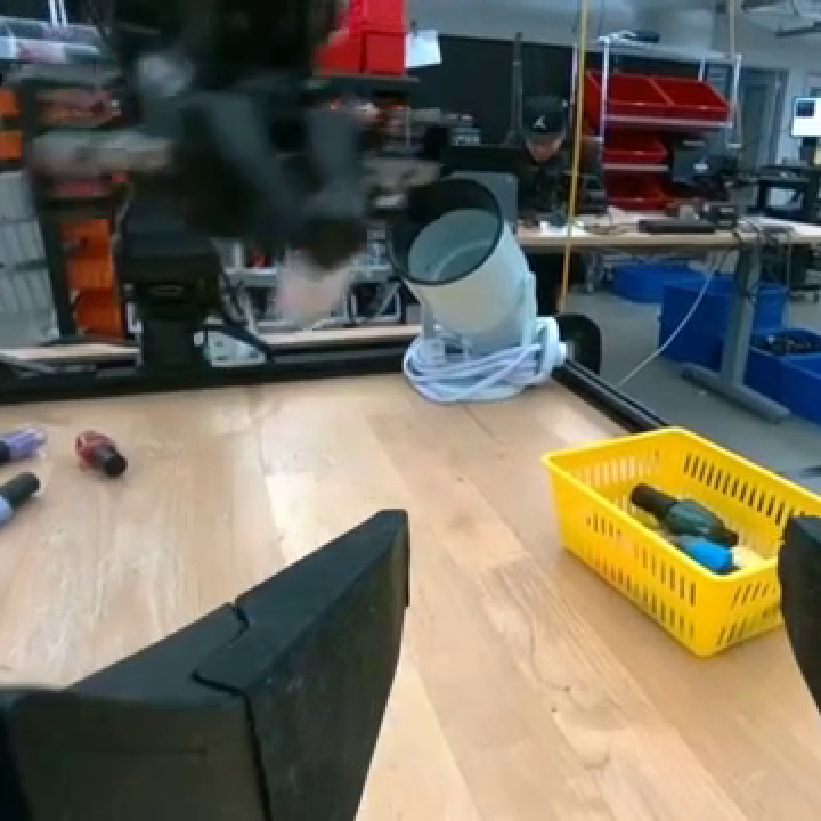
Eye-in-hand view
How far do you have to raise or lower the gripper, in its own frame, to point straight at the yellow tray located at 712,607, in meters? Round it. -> Go 0.15m down.
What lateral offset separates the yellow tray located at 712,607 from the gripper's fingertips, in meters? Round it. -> From here, 0.08m right.
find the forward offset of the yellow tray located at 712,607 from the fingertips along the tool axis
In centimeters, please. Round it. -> 19cm more.
